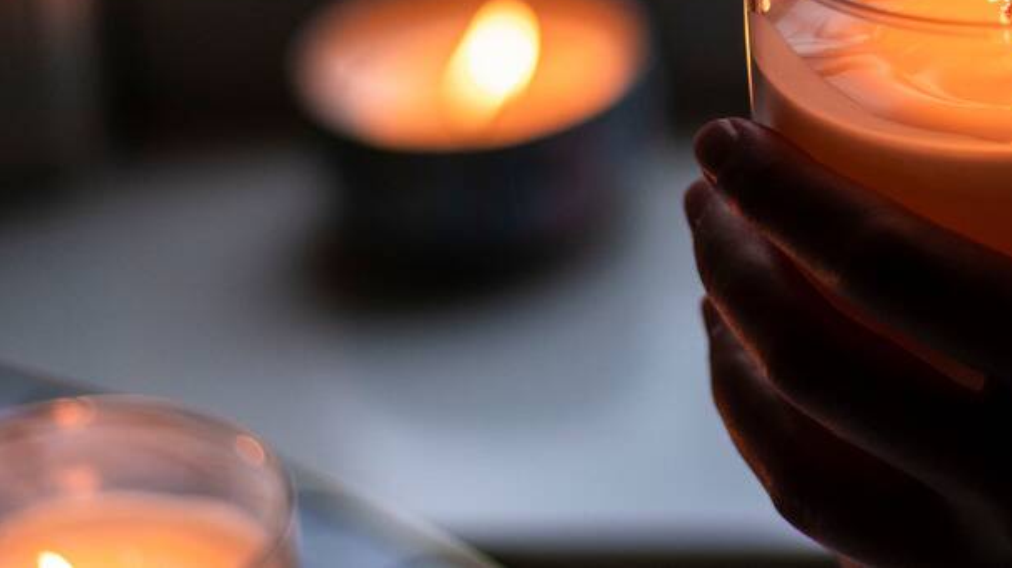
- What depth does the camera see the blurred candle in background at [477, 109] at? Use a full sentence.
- The blurred candle in background at [477, 109] appears at a camera distance of 80.3 cm.
